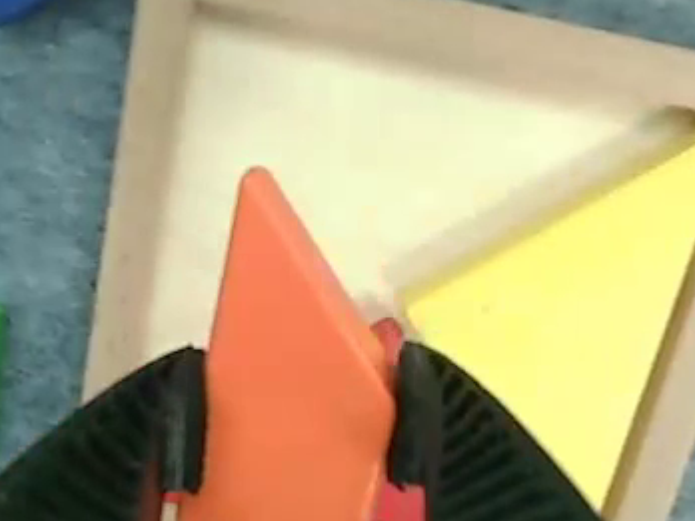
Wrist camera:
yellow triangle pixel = (592, 308)
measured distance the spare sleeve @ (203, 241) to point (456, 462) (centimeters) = Can't see any spare sleeve.
